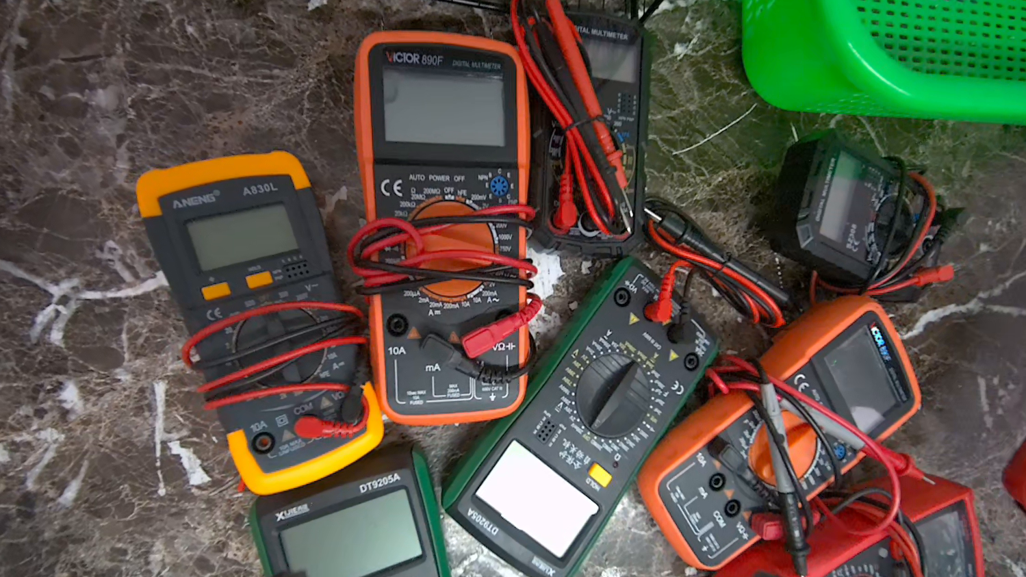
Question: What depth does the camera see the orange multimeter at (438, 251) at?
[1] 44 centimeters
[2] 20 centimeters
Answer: [2]

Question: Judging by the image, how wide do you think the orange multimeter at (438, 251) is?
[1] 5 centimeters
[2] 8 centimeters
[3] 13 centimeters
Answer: [2]

